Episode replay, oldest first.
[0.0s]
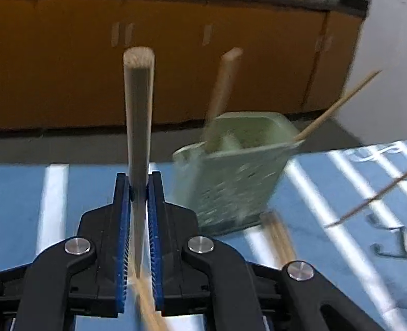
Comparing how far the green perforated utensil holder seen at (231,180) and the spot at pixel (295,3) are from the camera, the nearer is the green perforated utensil holder seen at (231,180).
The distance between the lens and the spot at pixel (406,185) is 59.8 cm.
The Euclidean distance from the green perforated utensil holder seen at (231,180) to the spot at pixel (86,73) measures 122.3 cm.
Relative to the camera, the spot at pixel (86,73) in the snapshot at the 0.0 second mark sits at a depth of 135.4 cm.
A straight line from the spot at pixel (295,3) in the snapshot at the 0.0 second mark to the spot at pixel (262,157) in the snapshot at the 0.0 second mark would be 153.5 cm long.
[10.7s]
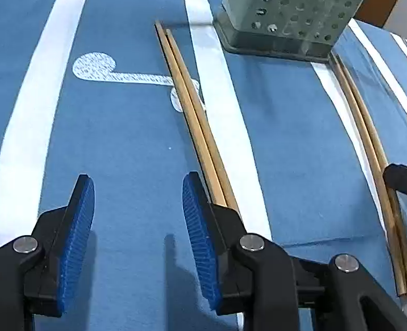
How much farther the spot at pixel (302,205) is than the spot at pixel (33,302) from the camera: 15.0 cm.
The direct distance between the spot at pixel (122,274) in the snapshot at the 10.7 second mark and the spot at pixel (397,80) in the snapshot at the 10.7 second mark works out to 41.4 cm.
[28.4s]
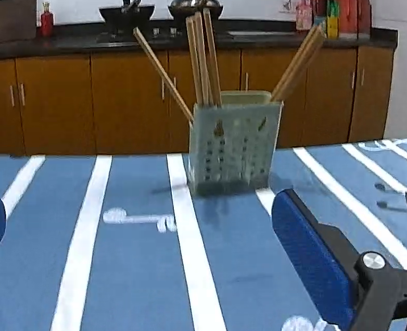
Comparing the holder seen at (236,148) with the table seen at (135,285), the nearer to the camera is the table.
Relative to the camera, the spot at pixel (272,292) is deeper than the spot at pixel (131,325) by 5.0 cm.
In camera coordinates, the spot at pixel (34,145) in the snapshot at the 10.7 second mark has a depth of 17.4 cm.
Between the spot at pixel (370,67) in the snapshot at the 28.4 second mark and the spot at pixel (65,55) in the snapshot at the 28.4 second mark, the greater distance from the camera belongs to the spot at pixel (370,67) in the snapshot at the 28.4 second mark.
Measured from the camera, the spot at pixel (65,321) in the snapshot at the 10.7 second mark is 13.1 cm away.
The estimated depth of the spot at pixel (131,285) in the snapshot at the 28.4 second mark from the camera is 32.5 cm.
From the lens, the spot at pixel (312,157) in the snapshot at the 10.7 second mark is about 24.1 cm away.
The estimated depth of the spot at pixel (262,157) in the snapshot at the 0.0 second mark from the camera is 34.8 cm.
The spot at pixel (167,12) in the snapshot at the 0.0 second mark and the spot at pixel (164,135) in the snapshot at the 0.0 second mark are 65.4 cm apart.
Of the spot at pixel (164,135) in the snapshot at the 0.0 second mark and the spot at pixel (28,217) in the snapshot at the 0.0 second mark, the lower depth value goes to the spot at pixel (28,217) in the snapshot at the 0.0 second mark.
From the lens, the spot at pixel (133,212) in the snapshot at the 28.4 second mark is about 45.3 cm away.
